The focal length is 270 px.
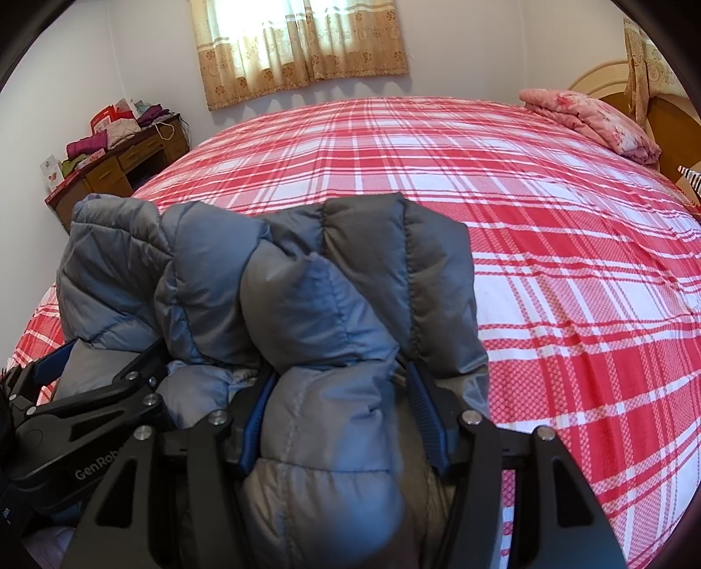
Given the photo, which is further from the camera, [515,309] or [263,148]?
[263,148]

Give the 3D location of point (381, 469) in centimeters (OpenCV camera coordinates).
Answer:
(1.1, 4.7, 6.2)

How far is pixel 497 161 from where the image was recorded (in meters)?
0.316

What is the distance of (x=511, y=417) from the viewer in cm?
10.2

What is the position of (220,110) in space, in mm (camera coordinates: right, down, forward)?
(-1034, -1622, 1711)

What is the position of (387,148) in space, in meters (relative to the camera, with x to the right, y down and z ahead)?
(0.074, -0.241, 0.376)

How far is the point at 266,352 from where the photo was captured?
93 millimetres

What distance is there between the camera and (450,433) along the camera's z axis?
64 millimetres

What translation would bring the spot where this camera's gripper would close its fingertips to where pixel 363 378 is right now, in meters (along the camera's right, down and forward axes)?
(0.006, -0.011, -0.046)

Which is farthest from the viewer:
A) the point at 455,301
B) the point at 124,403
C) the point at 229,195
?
the point at 229,195

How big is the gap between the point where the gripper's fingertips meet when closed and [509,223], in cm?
20.3

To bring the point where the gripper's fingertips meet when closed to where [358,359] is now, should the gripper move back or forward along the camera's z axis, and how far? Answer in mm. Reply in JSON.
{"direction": "back", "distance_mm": 39}

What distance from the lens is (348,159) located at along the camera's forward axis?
352 mm

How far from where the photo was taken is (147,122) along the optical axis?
1376mm

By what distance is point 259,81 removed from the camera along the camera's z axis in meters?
1.497

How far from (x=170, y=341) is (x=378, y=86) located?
2.240 m

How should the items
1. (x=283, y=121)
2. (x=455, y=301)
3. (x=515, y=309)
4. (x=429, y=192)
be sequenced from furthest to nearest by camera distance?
(x=283, y=121), (x=429, y=192), (x=515, y=309), (x=455, y=301)

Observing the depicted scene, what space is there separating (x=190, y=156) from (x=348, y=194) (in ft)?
2.447

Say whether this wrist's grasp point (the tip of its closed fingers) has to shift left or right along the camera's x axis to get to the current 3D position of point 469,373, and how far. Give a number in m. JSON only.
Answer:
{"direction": "right", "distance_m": 0.050}

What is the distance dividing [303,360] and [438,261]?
6.1cm

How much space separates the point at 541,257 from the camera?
0.172 meters

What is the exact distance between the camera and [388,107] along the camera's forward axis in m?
0.694

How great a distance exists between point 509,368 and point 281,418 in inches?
4.62

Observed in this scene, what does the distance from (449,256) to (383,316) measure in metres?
0.035

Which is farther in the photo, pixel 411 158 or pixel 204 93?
pixel 204 93

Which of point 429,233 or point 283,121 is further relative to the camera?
point 283,121

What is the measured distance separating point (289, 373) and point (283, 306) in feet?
0.077
